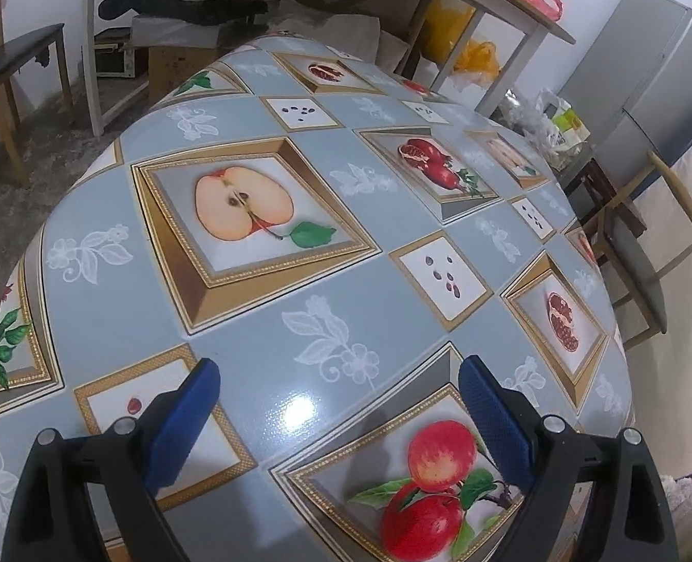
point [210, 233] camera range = 17.5 centimetres
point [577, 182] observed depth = 112.4 centimetres
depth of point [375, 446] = 14.5 centimetres
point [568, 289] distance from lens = 28.6 centimetres
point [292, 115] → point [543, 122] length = 136.3 centimetres
